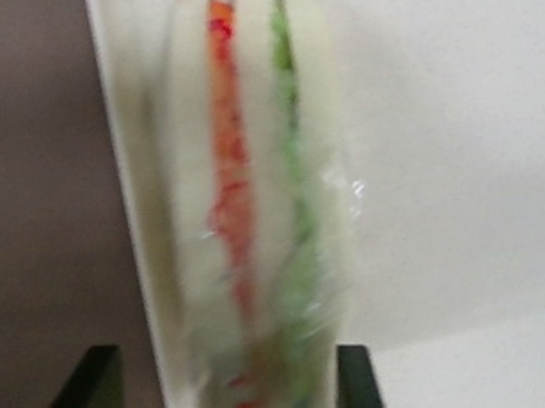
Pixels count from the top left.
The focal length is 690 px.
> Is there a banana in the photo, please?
No, there is no banana in the photo.
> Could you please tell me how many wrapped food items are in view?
There is one wrapped food item in view.
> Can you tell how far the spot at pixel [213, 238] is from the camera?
Judging by eye, the spot at pixel [213, 238] is 17.6 centimeters from the camera.
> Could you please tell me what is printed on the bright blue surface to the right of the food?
The surface to the right of the food is actually whitish rather than bright blue, and no printing is visible on it.
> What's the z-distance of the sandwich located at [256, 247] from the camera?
The estimated depth of the sandwich located at [256, 247] from the camera is 17.5 centimeters.
